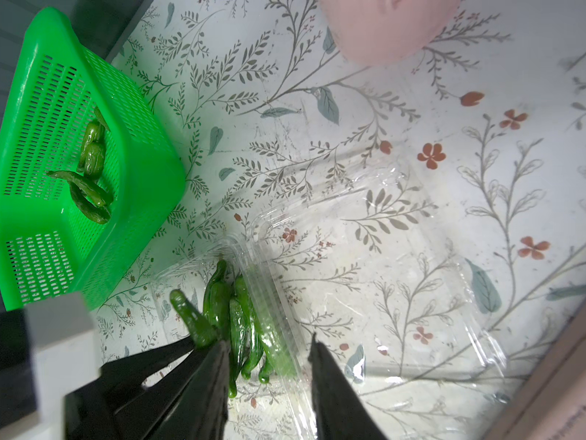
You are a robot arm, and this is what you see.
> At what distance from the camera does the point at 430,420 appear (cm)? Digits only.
19.9
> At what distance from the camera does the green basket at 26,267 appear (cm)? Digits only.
36.5
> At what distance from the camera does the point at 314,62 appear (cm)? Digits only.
22.1
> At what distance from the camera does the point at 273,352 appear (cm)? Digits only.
24.2
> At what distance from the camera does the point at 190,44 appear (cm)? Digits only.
28.2
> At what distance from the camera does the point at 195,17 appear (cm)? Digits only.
27.6
